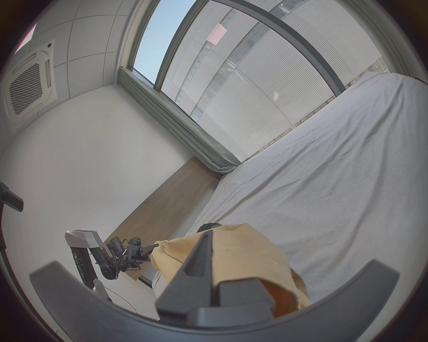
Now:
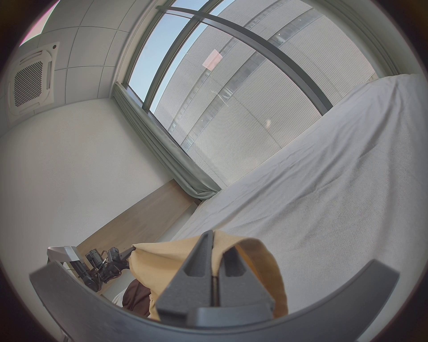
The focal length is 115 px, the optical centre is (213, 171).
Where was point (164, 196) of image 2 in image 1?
[189, 173]
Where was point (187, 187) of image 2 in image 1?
[209, 162]
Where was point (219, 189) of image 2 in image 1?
[239, 163]
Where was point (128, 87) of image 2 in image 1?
[133, 70]
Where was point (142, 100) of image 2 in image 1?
[152, 81]
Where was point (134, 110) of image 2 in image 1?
[146, 92]
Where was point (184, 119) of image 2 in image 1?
[200, 96]
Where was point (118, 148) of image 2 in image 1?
[136, 132]
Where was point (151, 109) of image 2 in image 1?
[163, 89]
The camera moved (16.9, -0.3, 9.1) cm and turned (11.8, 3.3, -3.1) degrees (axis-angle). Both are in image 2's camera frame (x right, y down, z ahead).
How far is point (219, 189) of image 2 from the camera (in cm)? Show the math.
In image 1: (239, 163)
Lens distortion: small
Corrected for the turn = (239, 163) rotated by (-11.8, -3.3, 3.1) degrees = (232, 188)
Shift in x = 232 - 219 = 13 px
Pixels from centre = 232 - 213 = 19 px
Depth = (focal length * move right - pixels from centre * move ahead) / shift = (115 * 16.9 - 19 * 9.1) / 13 = (1943.5 - 172.9) / 13 = 1770.6 / 13 = 136.2 cm
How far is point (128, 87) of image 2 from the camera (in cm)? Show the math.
In image 1: (133, 70)
Lens distortion: too large to triangulate
Estimated depth ~ 149.9 cm
